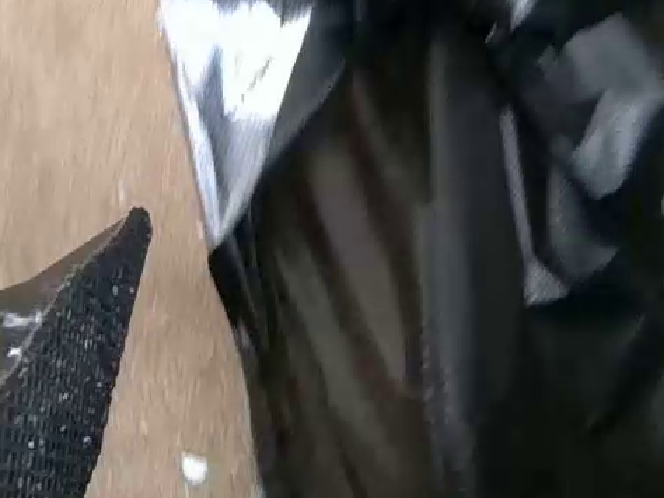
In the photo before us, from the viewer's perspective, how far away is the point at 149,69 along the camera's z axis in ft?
1.355

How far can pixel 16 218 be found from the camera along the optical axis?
1.229 ft

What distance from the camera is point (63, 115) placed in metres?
0.394

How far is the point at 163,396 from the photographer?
14.42 inches

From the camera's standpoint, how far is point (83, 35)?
1.335 feet

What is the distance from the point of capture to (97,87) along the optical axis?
402 millimetres

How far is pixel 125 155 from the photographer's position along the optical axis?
398mm

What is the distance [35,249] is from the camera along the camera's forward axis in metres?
0.373
